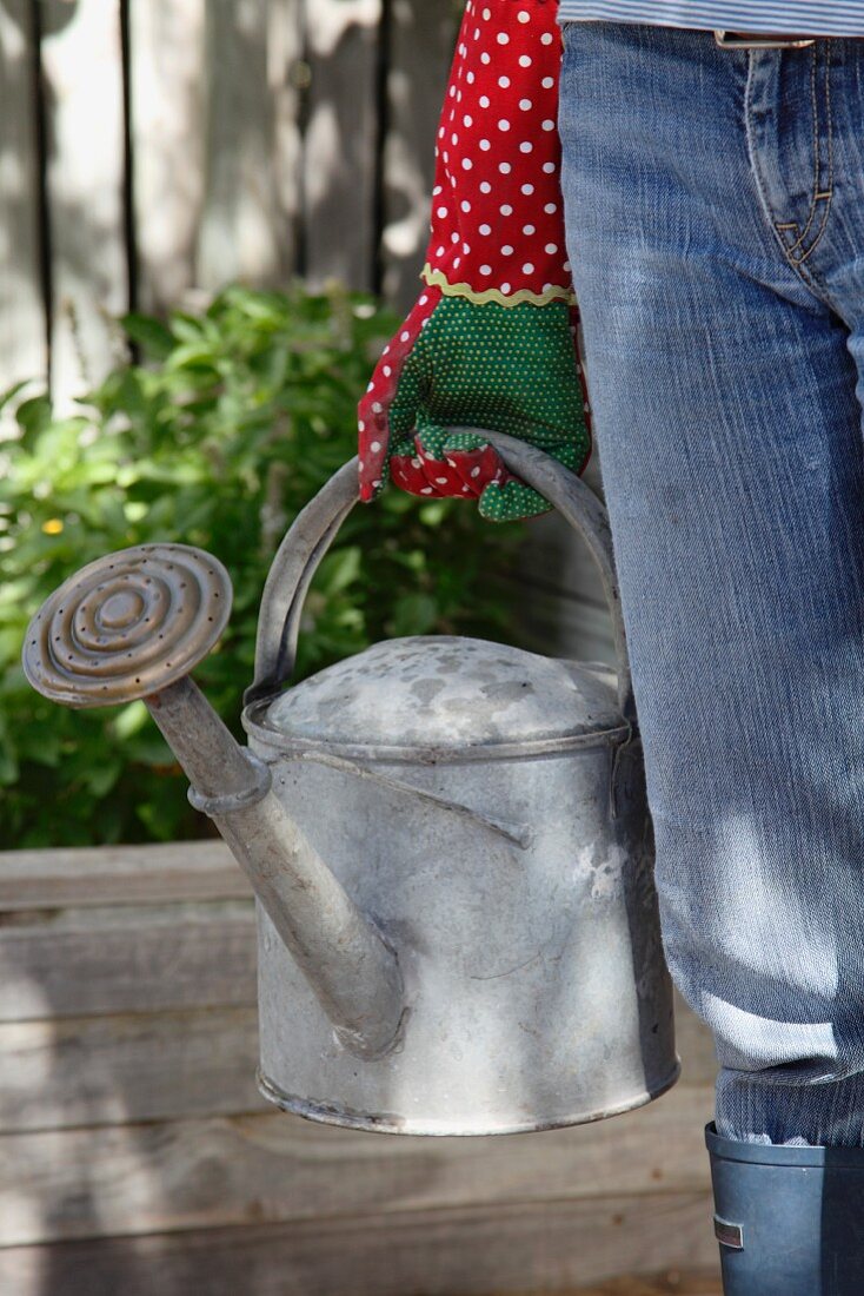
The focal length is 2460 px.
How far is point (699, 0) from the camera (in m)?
1.235
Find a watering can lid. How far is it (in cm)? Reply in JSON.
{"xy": [449, 698], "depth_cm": 145.7}
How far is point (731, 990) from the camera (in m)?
1.300
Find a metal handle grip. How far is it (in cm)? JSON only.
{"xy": [343, 502], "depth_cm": 151.5}
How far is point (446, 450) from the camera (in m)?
1.458
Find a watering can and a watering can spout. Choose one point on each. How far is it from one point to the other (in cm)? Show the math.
Watering can: pixel (407, 839), depth ≈ 144.0 cm
Watering can spout: pixel (233, 786), depth ≈ 133.4 cm
Offset in the image plane ≈ 10.0 cm
Depth offset = 144.0 - 133.4 = 10.6 cm
Distance = √(offset in the image plane² + depth offset²) = √(10.0² + 10.6²) = 14.6 cm
